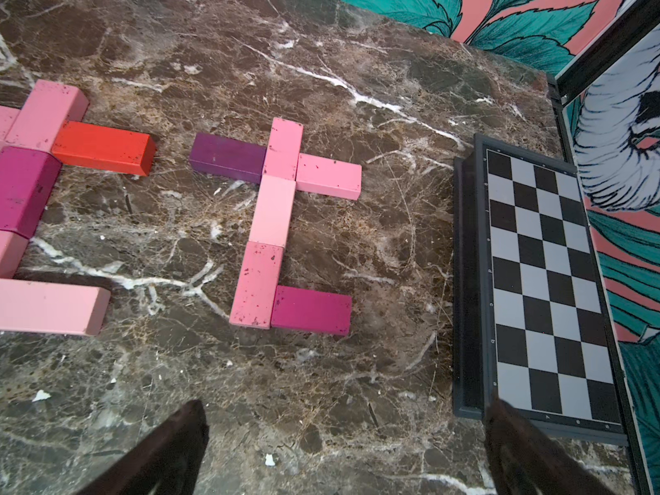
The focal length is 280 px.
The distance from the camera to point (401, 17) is 403 mm.
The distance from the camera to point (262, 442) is 194 mm.
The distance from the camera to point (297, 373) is 212 mm.
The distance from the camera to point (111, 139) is 232 mm.
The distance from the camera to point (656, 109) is 332 mm.
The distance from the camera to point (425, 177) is 299 mm.
